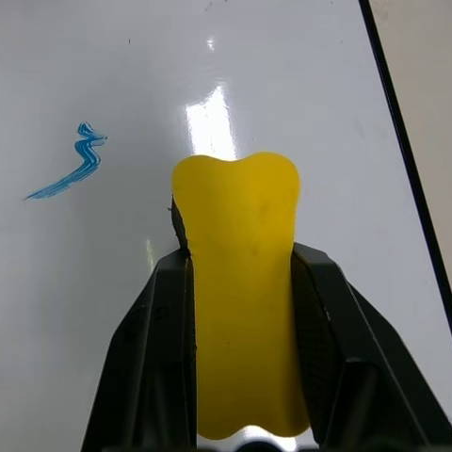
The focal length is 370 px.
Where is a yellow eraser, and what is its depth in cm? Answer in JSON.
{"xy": [241, 283], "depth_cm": 8.5}
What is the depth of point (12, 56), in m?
0.157
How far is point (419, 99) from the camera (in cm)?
16.5
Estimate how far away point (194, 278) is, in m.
0.086
